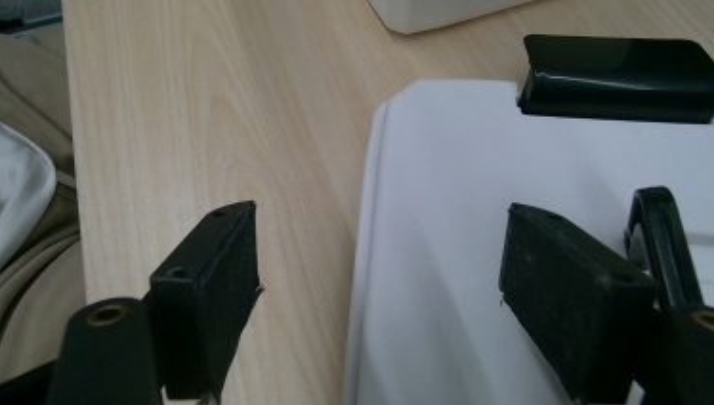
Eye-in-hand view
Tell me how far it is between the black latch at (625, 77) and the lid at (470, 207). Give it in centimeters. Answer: 7.7
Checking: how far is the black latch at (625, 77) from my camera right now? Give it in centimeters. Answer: 15.7
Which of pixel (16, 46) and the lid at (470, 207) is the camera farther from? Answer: pixel (16, 46)
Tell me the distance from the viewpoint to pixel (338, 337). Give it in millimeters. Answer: 159
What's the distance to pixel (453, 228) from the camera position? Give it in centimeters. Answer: 14.4
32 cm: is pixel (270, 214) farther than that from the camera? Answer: no
